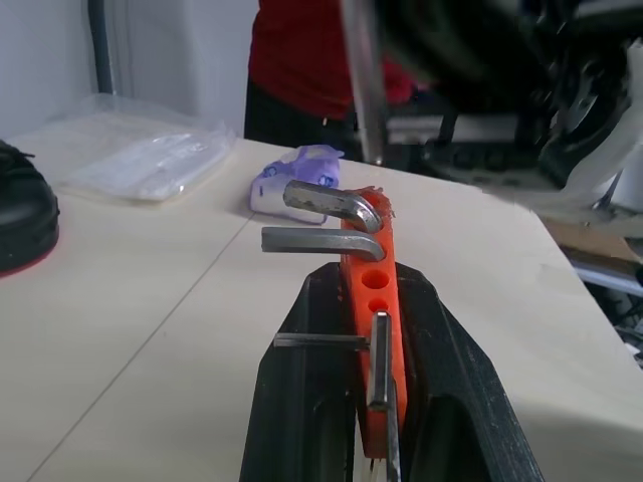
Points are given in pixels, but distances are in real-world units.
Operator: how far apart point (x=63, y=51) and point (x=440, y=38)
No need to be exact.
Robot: 37 inches
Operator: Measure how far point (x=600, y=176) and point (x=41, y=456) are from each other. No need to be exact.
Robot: 11 inches
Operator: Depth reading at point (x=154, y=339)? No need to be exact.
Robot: 11 inches
